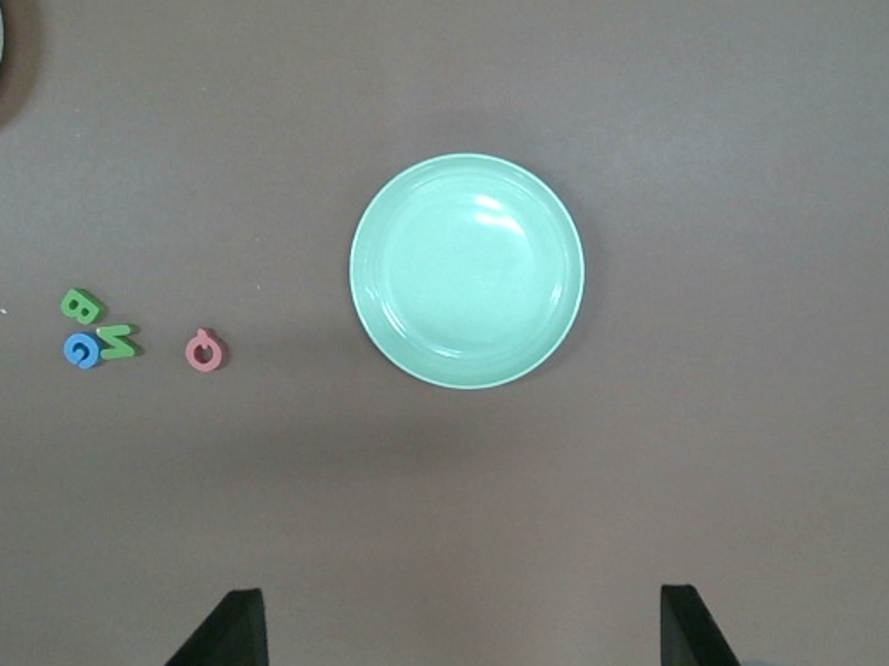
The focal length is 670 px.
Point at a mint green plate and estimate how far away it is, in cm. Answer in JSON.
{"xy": [466, 256], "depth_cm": 58.5}
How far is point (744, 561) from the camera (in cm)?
63.6
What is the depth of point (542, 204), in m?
0.57
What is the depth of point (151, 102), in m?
0.57
